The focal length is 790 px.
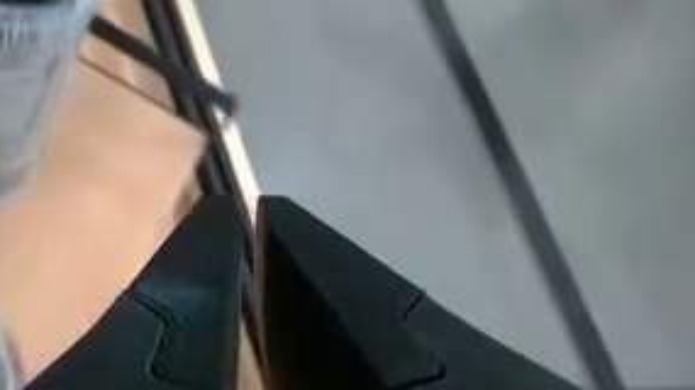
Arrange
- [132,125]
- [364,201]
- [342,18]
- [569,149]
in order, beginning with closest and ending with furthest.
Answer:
[132,125] < [364,201] < [342,18] < [569,149]

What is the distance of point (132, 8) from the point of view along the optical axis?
537mm

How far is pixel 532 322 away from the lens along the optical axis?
1676 millimetres

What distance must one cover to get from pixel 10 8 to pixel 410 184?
4.897 feet

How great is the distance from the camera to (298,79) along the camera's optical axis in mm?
1637

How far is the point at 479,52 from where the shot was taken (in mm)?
1906

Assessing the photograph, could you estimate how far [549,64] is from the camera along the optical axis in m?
2.001

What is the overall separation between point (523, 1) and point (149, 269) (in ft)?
6.817

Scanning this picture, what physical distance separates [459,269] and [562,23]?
788 mm

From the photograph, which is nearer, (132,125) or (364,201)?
(132,125)

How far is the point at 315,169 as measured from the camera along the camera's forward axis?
5.165ft

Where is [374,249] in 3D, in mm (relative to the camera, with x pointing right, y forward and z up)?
(43, 1565, -100)

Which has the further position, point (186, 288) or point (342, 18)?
point (342, 18)

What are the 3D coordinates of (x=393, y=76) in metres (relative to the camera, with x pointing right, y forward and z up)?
(0.095, 1.758, 0.259)

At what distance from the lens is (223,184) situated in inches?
20.73

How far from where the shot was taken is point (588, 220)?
6.077 ft

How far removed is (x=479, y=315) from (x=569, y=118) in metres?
0.590

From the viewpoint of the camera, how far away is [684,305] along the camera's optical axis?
6.162 feet

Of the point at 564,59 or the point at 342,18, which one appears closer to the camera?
the point at 342,18

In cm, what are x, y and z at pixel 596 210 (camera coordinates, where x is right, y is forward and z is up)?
(52.6, 187.4, -2.6)

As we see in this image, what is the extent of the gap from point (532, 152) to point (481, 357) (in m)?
1.829

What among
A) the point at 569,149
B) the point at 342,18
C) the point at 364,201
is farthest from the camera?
the point at 569,149

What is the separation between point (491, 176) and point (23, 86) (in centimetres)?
160.1
